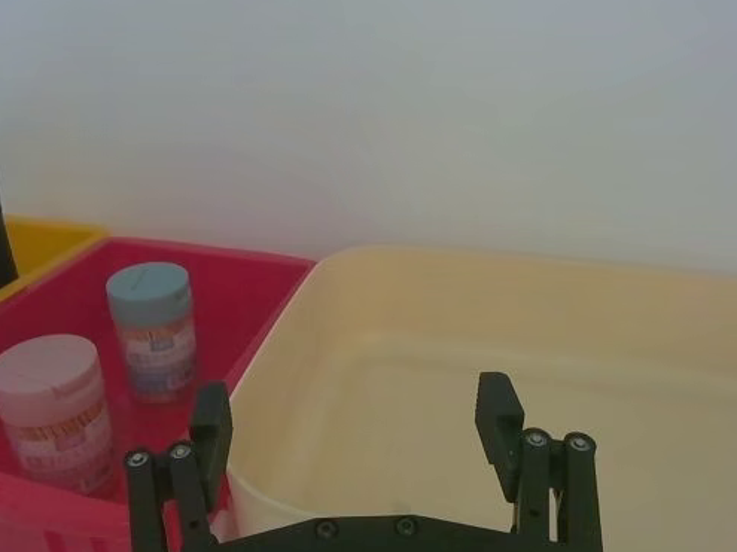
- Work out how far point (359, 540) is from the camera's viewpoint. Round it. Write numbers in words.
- Four inches.
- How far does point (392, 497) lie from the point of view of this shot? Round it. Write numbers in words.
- Thirteen inches.
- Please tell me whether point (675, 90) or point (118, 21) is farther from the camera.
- Point (118, 21).
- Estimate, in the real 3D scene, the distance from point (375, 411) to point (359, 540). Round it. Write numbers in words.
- Eleven inches.
